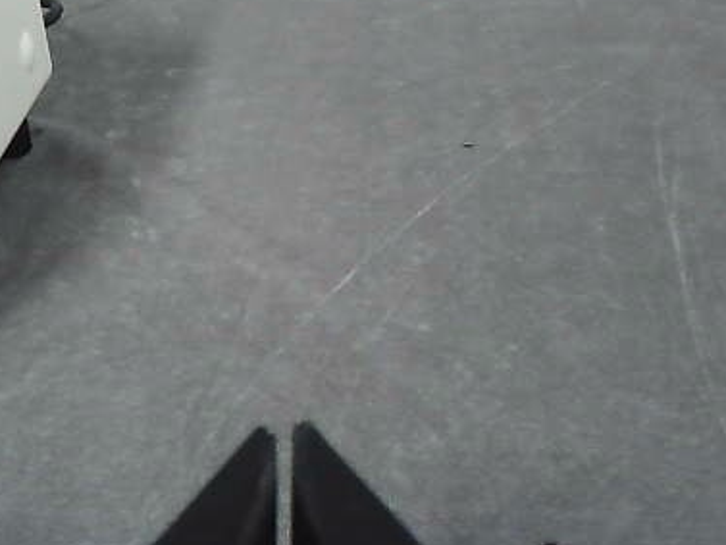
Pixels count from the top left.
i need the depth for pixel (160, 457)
27.0 cm
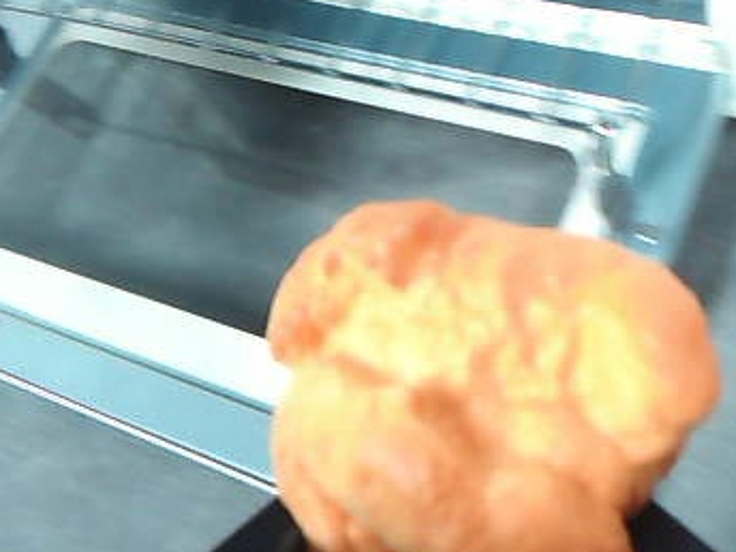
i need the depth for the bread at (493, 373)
10.6 cm
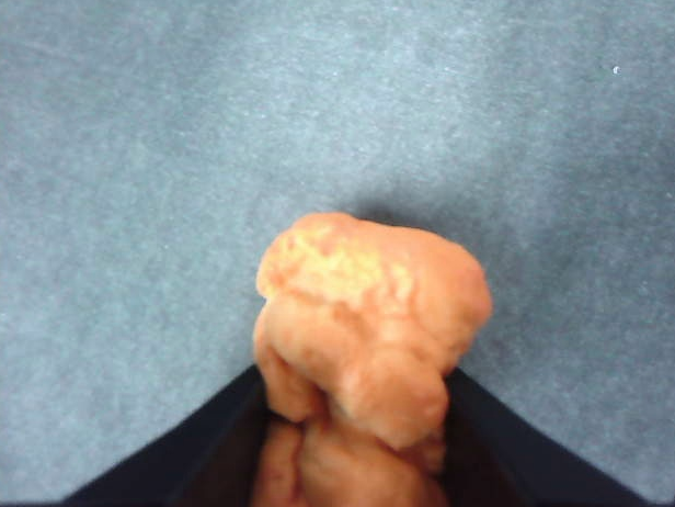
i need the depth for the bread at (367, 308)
9.5 cm
